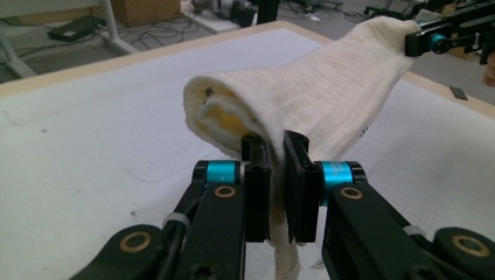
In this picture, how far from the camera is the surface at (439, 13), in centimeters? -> 265.5 centimeters
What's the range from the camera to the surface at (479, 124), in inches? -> 14.9 inches
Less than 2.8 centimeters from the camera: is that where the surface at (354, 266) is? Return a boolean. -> False
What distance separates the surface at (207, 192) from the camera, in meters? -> 0.069 meters
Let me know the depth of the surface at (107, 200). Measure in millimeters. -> 220 millimeters
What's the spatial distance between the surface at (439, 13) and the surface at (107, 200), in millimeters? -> 3532 millimeters
